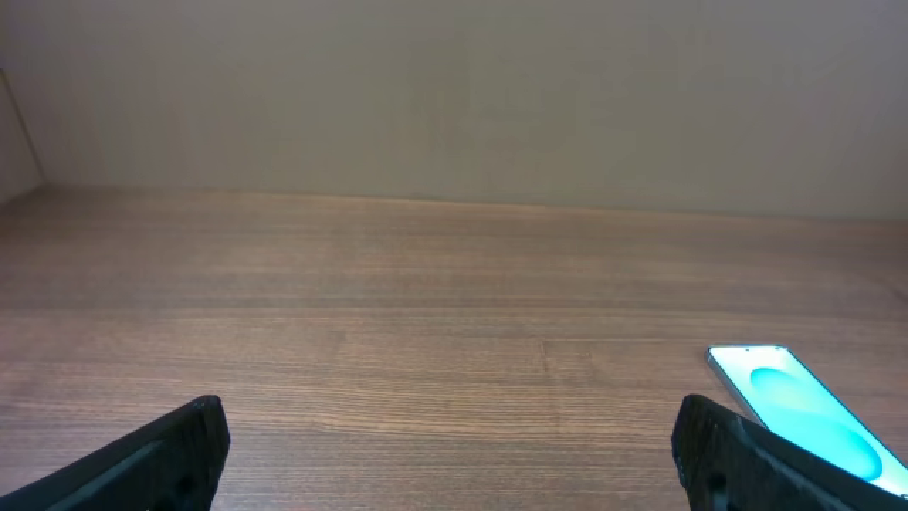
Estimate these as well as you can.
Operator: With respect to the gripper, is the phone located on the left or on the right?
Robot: right
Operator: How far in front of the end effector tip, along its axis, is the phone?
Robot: 18.6 cm
